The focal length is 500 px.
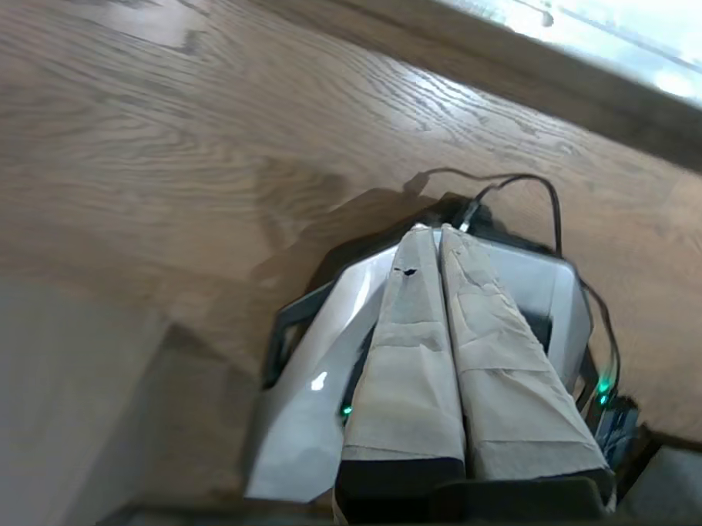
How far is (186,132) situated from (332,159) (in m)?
0.261

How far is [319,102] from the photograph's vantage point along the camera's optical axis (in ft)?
2.942

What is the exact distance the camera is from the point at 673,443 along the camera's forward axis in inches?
49.76

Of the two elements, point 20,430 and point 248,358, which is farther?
point 248,358

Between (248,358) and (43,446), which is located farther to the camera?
(248,358)

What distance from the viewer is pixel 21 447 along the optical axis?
0.725 meters

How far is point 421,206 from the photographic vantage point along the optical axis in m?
0.976

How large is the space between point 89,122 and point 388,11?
55.1 centimetres

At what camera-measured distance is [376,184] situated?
95.9 centimetres

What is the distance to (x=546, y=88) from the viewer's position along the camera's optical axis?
0.891m

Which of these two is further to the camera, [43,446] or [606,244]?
[606,244]

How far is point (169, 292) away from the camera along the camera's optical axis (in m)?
1.042

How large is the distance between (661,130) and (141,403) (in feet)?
3.556

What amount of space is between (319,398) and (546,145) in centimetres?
62.8

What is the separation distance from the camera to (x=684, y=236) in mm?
1020

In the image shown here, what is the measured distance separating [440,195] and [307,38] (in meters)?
0.367

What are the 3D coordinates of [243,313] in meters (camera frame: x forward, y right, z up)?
(1.063, -0.221, -0.106)

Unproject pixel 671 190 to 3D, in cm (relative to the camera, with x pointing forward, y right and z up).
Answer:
(97.4, 65.7, 14.9)

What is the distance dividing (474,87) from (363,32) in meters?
0.216

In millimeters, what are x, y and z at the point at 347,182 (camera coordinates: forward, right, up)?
(957, -5, 151)

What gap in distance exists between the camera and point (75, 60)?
0.871 m
